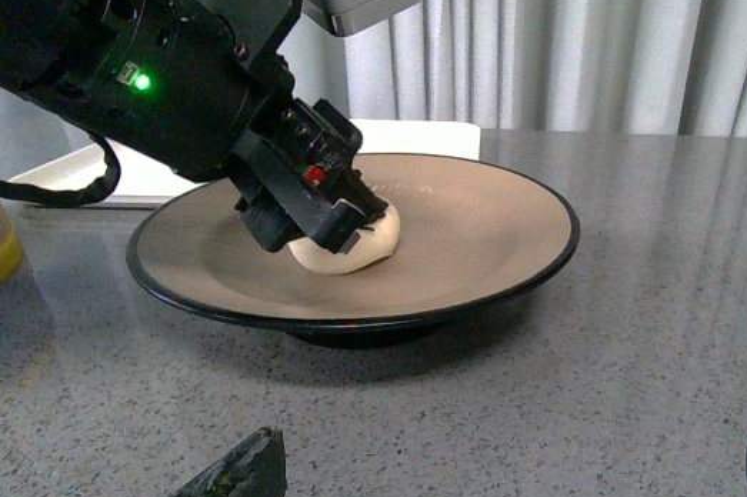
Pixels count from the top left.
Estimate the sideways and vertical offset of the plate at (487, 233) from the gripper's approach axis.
0.9 centimetres right, then 5.4 centimetres down
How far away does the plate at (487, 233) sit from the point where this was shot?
approx. 33.1 centimetres
